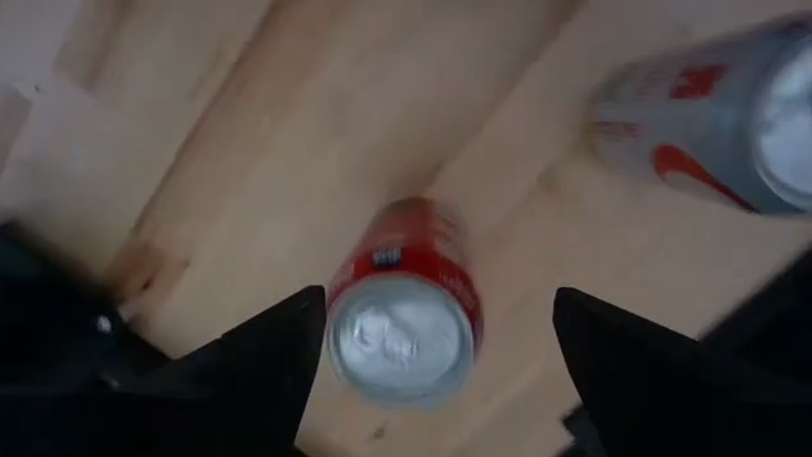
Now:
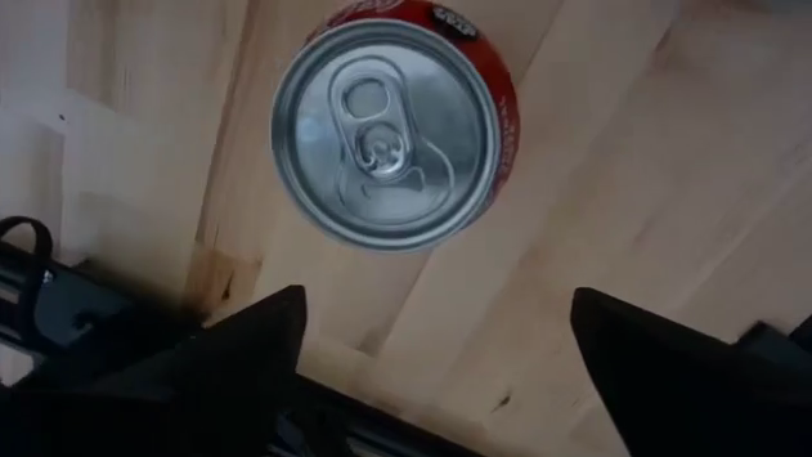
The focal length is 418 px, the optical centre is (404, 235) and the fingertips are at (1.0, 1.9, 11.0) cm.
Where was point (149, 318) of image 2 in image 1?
[61, 290]
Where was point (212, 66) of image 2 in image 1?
[198, 85]
